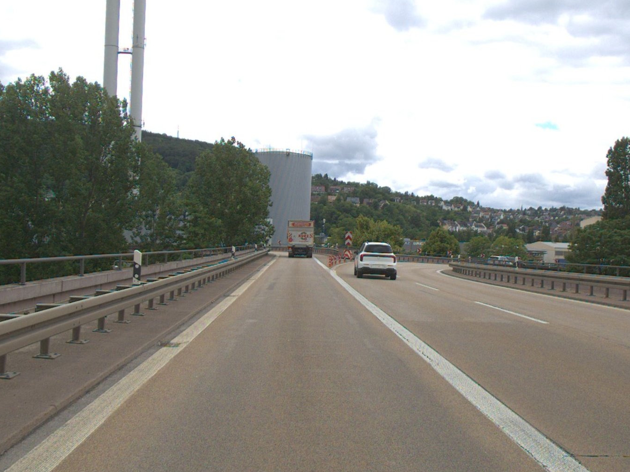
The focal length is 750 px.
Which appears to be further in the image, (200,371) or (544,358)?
(544,358)

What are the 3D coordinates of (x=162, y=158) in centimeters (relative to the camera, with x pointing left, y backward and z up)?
(1523, -7529, 736)

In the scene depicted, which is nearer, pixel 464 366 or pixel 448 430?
pixel 448 430

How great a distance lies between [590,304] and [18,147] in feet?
203

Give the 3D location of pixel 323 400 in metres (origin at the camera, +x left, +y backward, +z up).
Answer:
(-0.08, -7.49, -1.56)

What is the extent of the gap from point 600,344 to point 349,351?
432cm

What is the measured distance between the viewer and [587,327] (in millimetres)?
14985

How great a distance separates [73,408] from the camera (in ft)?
22.5

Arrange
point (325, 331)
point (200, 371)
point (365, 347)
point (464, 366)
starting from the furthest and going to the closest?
point (325, 331), point (365, 347), point (464, 366), point (200, 371)

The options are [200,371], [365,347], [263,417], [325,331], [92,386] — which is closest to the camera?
[263,417]

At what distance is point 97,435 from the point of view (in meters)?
5.94

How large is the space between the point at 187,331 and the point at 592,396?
739cm

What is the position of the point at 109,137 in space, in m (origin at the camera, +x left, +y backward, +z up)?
(21.27, -77.95, 9.77)

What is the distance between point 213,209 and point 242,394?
70751 millimetres

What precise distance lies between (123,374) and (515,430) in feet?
14.8

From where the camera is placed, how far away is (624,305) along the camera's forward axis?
21608 millimetres

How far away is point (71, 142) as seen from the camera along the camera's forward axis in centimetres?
7566

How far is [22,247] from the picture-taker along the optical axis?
240ft

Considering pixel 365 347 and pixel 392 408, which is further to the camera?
pixel 365 347

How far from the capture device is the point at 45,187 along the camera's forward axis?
7617cm

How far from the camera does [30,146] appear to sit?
76361mm

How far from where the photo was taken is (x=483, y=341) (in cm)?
1245

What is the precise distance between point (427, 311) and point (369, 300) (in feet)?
10.5
